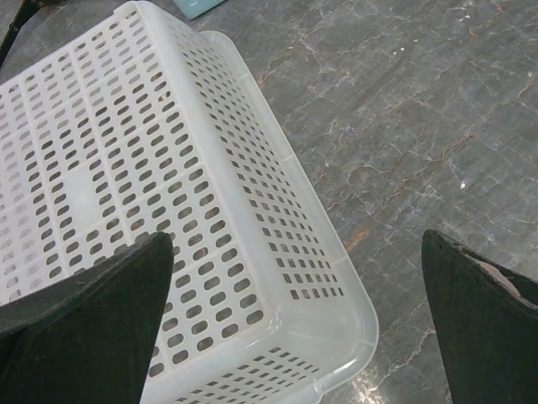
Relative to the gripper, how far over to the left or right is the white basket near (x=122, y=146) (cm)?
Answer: About 11.6 centimetres to the left.
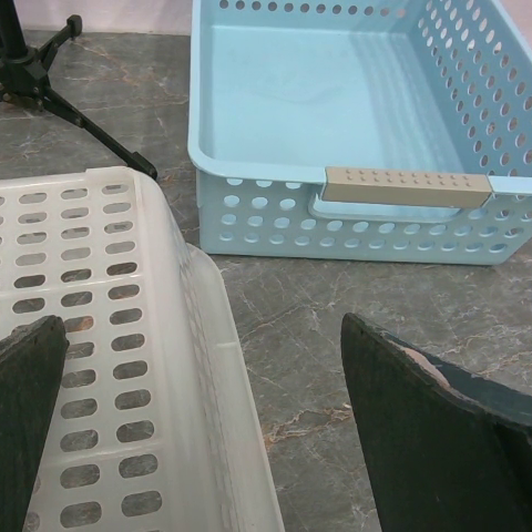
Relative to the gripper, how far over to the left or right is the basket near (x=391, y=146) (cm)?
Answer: About 14.2 centimetres to the right.
